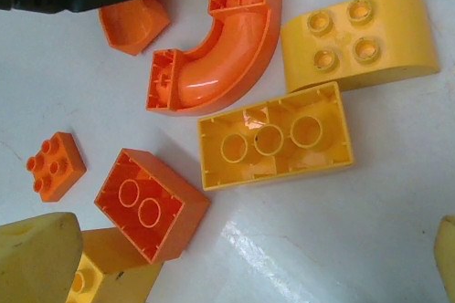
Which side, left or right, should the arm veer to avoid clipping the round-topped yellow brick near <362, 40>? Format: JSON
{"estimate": "left"}

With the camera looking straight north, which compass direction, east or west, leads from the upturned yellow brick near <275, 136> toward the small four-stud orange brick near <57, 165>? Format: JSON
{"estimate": "west"}

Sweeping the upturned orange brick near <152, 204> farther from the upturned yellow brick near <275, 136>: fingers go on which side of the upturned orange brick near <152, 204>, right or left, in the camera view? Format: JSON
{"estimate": "right"}

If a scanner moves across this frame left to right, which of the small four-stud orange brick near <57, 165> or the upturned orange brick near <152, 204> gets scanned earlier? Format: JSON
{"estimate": "the small four-stud orange brick"}

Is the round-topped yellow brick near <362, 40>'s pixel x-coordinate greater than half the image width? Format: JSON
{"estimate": "yes"}

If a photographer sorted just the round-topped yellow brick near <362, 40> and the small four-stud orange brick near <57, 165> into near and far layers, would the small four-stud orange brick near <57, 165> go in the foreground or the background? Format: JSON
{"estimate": "the background"}

